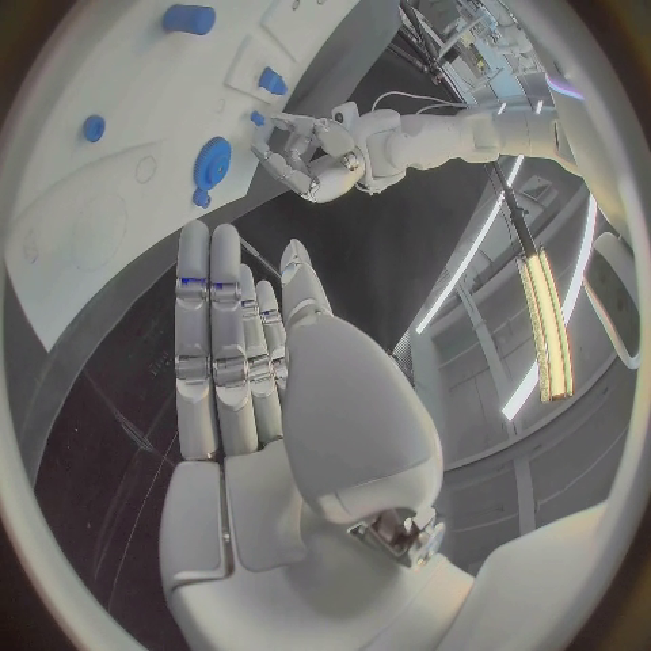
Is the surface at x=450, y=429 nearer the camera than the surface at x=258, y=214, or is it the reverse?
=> the surface at x=258, y=214
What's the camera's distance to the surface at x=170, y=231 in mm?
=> 191 millimetres
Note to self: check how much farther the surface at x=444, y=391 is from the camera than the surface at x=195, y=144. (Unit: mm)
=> 1909 millimetres
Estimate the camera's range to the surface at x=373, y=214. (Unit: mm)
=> 867 millimetres
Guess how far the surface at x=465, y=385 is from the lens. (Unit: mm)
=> 1913 millimetres
